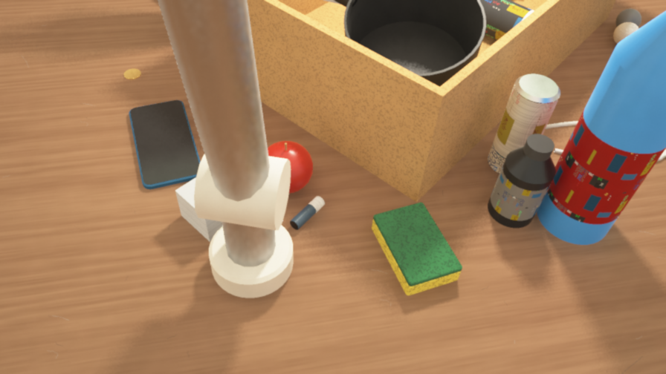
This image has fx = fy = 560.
So how far away from us is the battery located at (x=307, y=213) in this picture, in inches? 26.1 inches
I want to know how far the can located at (x=523, y=116) is from the battery located at (x=307, y=213). (Unit: inches) 11.0 inches
Camera-to-pixel (x=623, y=59) range, in inches? 20.3 inches
Could you estimate how much farther the ball located at (x=629, y=17) is from the camera than the sponge located at (x=415, y=248), in inches? 13.2 inches
If you measured from the camera, would pixel (x=305, y=2) or pixel (x=135, y=123) be closer? Pixel (x=135, y=123)
What's the distance from my viewpoint to the can located at (x=523, y=116), in inches? 25.9 inches
What depth would a depth sensor at the camera report for pixel (x=525, y=187), in inches? 24.7 inches
